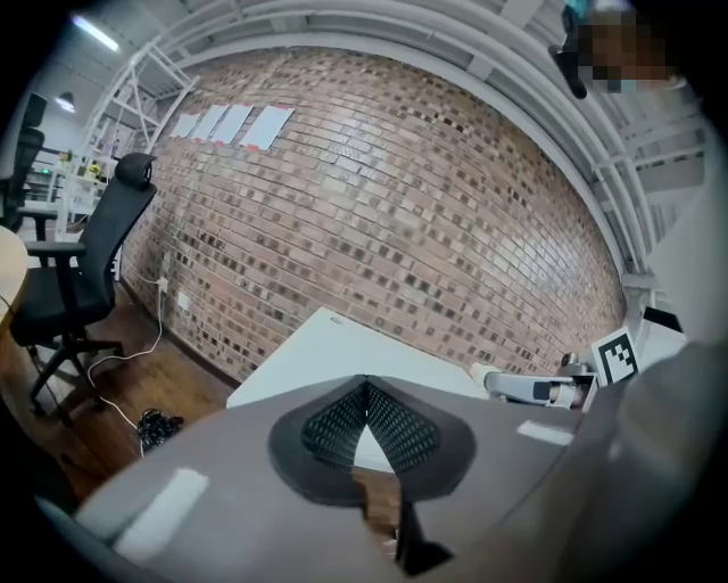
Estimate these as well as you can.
(1) Which is the far one, pixel (251, 272) or the table located at (331, 353)?
Solution: That would be pixel (251, 272).
(2) Estimate the camera's range to pixel (304, 315).
Solution: I'd estimate 30.9 inches.
(3) Estimate the camera's range to pixel (370, 300).
Solution: I'd estimate 30.7 inches.
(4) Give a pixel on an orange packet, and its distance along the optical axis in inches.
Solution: I can't spot any orange packet.
